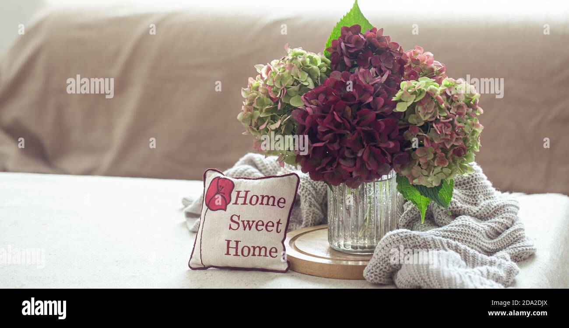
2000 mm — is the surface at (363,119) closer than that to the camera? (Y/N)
Y
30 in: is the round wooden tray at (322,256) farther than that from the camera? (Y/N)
Y
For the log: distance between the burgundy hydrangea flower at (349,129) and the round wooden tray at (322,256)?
Approximately 25.8 cm
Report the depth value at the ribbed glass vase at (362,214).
Approximately 155.2 cm
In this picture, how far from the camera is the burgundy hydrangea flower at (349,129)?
Approximately 143.5 cm
